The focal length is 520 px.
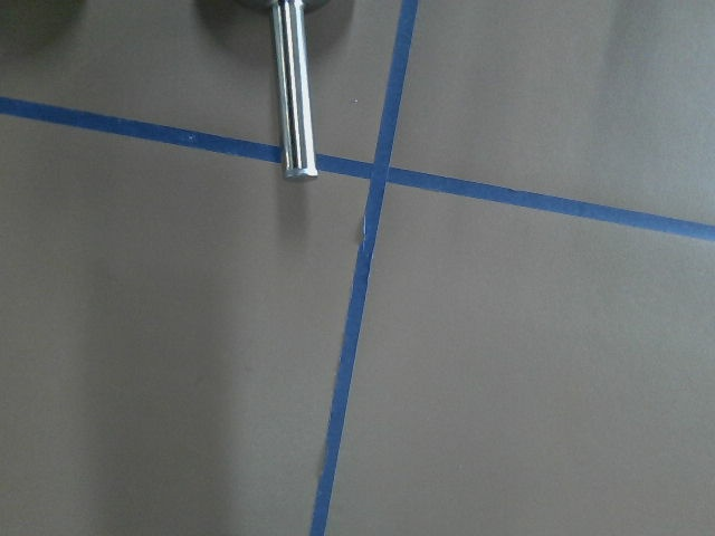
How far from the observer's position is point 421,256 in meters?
0.335

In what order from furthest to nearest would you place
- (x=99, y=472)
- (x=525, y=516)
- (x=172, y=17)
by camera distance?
(x=525, y=516) > (x=99, y=472) > (x=172, y=17)

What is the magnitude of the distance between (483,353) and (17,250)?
300 mm

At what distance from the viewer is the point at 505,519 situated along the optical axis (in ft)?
1.172

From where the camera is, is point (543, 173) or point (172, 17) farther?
point (543, 173)

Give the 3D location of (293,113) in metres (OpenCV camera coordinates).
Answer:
(-0.034, -0.079, 0.266)

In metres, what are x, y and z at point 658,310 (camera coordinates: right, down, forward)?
(0.205, 0.031, 0.354)

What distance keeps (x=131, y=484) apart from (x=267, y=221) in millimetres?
191

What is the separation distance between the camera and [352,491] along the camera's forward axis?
0.346 meters

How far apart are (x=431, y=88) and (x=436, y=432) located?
8.86 inches

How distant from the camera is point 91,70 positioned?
1.007 ft

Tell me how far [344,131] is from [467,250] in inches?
4.34

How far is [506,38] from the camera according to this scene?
327 millimetres

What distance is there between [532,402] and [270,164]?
235 mm

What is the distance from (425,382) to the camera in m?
0.343

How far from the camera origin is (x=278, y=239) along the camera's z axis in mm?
326

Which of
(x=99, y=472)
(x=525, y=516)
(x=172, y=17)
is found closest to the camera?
(x=172, y=17)

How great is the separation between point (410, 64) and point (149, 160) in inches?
6.77

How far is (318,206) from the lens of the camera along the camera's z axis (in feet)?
1.071

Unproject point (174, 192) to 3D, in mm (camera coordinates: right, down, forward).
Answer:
(-113, -45, 318)

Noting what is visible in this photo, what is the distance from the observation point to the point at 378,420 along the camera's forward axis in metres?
0.343

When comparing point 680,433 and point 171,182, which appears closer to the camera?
point 171,182

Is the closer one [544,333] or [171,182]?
[171,182]
